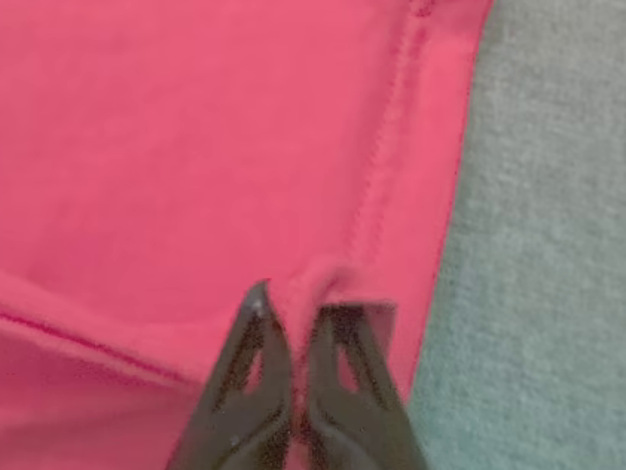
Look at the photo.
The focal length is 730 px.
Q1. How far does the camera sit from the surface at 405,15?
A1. 16.4 cm or so.

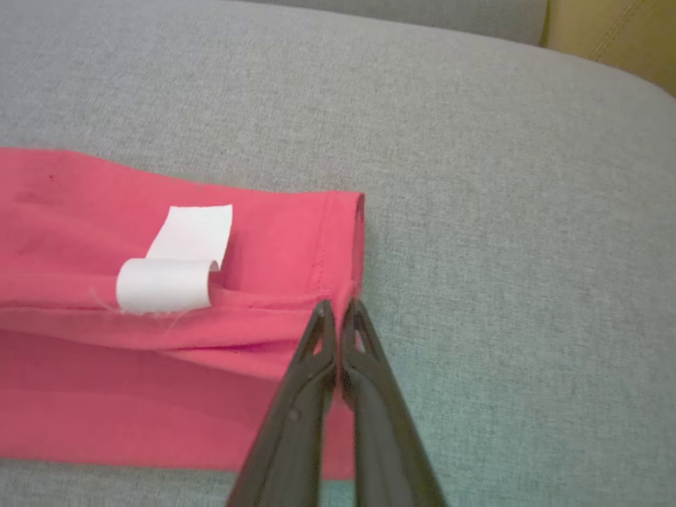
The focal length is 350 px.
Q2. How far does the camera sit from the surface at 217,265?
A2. 12.5 cm or so.

